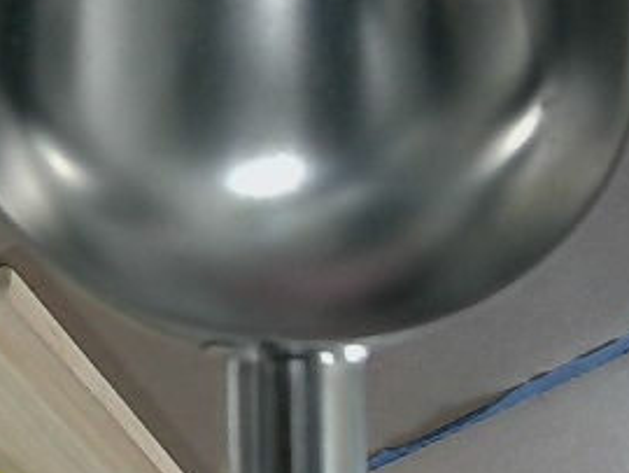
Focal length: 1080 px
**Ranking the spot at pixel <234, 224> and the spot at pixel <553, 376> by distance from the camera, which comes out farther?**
spot at pixel <553, 376>

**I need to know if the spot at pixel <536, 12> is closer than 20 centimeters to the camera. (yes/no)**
Yes

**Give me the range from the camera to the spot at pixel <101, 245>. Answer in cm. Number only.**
11.0

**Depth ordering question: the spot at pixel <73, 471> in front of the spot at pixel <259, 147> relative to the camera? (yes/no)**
No

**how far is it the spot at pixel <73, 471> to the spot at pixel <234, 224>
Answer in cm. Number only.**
36.5

